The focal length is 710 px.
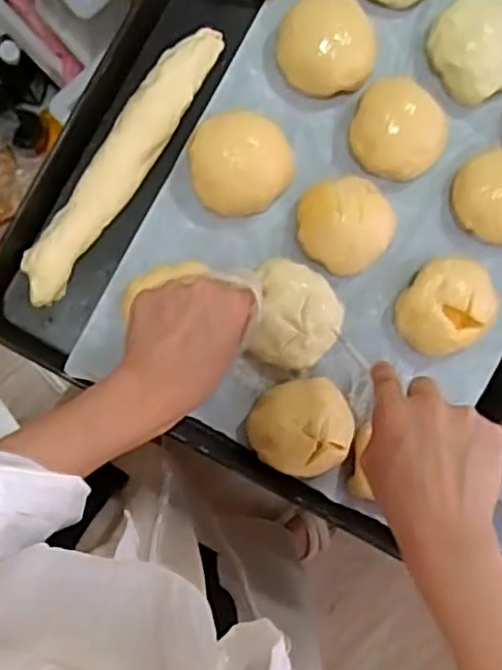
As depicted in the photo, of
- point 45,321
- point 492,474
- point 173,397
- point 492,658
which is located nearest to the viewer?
point 492,658

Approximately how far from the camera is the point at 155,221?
55.3cm

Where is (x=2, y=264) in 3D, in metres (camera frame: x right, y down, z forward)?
(-0.181, -0.051, 0.519)

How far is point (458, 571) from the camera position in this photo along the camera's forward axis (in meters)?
0.37

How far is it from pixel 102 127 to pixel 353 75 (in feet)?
0.63

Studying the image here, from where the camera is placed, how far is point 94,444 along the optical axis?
1.354 feet

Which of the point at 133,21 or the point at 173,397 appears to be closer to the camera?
the point at 173,397

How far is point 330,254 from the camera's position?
1.786ft

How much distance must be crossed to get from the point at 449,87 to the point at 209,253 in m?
0.23

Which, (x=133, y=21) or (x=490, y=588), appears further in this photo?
(x=133, y=21)

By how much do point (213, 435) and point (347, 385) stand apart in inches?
4.50

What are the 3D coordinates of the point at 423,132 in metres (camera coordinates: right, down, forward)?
(0.130, -0.152, 0.556)

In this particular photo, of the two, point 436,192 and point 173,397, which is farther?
point 436,192

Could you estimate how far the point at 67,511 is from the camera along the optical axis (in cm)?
40.0

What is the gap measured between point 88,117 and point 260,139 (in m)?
0.13

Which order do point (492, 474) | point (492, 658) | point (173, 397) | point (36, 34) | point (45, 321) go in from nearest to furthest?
point (492, 658) → point (492, 474) → point (173, 397) → point (45, 321) → point (36, 34)

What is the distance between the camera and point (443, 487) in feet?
1.27

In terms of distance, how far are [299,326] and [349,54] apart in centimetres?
20.5

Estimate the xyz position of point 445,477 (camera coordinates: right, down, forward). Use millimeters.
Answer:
(107, 78, 391)

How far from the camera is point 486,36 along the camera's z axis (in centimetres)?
56.3

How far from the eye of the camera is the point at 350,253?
54.3cm

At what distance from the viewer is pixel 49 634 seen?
1.001 feet

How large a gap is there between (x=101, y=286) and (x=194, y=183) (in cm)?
10.5
